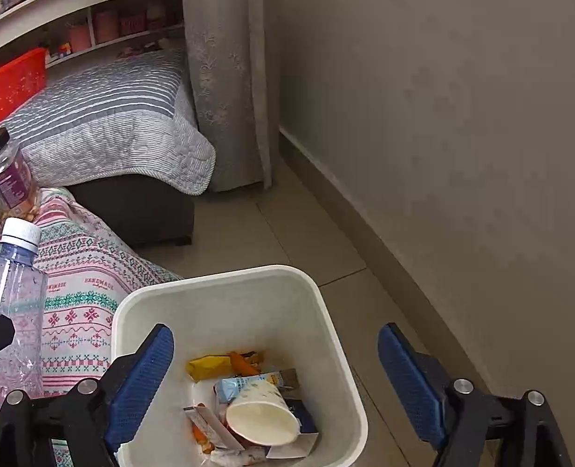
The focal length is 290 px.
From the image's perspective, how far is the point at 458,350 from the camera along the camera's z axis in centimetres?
43.5

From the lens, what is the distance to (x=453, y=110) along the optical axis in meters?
0.356

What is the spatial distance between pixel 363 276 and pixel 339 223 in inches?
6.41

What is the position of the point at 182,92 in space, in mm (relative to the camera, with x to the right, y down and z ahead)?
(-222, -309, 540)

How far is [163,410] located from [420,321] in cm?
49.7

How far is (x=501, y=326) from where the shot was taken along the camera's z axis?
35.0 centimetres

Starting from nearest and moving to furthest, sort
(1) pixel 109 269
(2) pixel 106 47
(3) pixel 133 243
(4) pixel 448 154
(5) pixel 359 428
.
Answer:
(5) pixel 359 428
(1) pixel 109 269
(4) pixel 448 154
(3) pixel 133 243
(2) pixel 106 47

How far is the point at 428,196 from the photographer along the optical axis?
0.459 meters

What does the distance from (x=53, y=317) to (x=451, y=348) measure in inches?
25.03

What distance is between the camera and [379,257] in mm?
619

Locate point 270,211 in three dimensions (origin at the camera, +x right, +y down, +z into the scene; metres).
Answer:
(-0.044, -0.060, 0.772)

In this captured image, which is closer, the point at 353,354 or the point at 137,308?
the point at 137,308

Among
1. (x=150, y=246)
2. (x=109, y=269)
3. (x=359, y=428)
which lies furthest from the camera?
(x=150, y=246)

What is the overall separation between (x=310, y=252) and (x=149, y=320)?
1.459 ft

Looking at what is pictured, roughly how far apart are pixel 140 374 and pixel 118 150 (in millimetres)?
454

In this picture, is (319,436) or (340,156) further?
(340,156)

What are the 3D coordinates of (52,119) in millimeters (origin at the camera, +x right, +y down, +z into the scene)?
(-429, -221, 368)

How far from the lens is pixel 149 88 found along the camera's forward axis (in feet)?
1.447

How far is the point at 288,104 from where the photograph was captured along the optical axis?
0.837 m

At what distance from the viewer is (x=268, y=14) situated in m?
0.479

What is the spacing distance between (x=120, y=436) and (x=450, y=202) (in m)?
0.492

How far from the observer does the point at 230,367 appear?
1.390ft

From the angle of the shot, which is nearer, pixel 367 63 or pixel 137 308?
pixel 137 308
